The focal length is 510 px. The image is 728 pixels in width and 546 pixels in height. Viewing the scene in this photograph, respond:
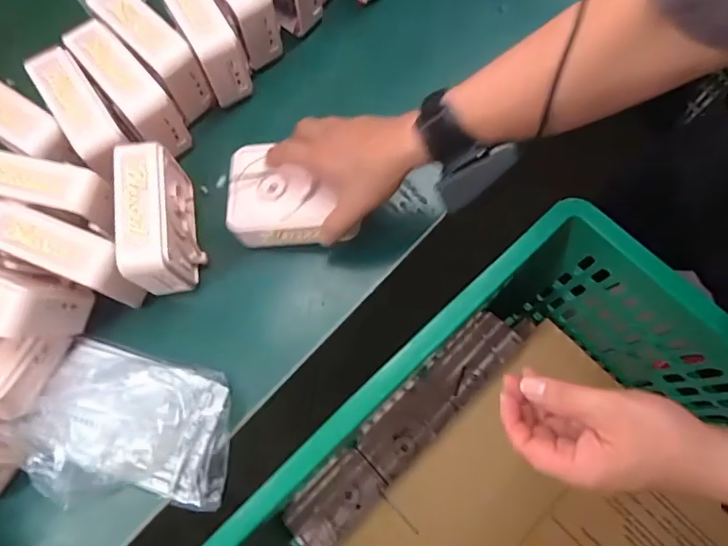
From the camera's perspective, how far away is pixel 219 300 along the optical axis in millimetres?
554

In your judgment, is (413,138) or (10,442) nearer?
(413,138)

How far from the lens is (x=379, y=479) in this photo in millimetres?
634

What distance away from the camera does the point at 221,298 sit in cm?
55.5

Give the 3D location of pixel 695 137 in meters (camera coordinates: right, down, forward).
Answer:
(0.358, -0.146, 0.538)

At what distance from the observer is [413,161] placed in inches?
16.17

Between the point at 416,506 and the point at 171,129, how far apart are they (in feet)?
1.649

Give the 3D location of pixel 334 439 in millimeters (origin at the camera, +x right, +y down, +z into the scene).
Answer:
(-24, 138, 420)

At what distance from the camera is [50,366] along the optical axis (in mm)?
471

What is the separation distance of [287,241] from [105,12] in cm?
28.6

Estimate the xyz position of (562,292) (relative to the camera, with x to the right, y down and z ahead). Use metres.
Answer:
(0.234, 0.022, 0.591)

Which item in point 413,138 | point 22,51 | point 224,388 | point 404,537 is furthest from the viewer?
point 22,51

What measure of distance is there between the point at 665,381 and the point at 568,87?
0.364 meters

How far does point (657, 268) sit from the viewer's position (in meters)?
0.441

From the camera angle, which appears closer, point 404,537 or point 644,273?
point 644,273

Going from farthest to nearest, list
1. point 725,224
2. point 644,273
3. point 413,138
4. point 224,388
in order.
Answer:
1. point 725,224
2. point 224,388
3. point 644,273
4. point 413,138

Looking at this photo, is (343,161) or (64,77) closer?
(343,161)

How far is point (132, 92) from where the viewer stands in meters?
0.481

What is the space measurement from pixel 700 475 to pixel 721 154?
1.258ft

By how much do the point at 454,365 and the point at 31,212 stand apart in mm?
493

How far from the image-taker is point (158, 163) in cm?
46.9

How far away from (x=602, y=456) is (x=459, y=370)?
34.9 centimetres

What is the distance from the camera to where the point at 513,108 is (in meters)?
0.381
